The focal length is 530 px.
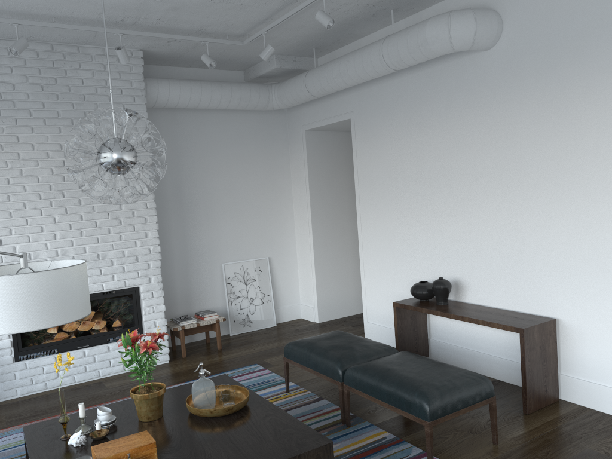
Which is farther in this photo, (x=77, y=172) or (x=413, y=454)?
(x=413, y=454)

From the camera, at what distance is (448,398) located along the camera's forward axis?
10.2 feet

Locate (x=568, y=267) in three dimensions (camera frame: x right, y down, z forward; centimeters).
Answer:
(189, 27, 381)

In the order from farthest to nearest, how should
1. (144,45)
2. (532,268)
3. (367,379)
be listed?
(144,45) → (532,268) → (367,379)

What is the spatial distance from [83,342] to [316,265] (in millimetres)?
2866

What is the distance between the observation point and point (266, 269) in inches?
266

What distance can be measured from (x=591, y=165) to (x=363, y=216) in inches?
101

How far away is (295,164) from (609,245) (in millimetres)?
4063

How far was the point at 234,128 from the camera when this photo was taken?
21.4 feet

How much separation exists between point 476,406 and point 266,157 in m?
4.35

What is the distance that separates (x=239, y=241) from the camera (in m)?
6.60

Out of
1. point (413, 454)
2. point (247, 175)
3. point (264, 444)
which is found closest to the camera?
point (264, 444)

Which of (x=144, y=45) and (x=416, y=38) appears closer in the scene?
(x=416, y=38)

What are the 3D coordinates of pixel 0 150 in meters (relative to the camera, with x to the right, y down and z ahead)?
(-2.70, -0.70, 4.70)

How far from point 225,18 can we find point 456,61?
79.8 inches

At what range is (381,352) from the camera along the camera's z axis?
156 inches

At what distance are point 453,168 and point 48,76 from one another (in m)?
3.78

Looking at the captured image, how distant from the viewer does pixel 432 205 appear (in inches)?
192

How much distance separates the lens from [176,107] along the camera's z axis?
5.80 meters

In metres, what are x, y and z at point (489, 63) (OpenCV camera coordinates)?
(1.46, -1.32, 4.21)

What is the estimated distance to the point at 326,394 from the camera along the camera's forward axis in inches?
172

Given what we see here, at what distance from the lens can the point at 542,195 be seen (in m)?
3.93

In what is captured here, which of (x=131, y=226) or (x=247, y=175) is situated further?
(x=247, y=175)
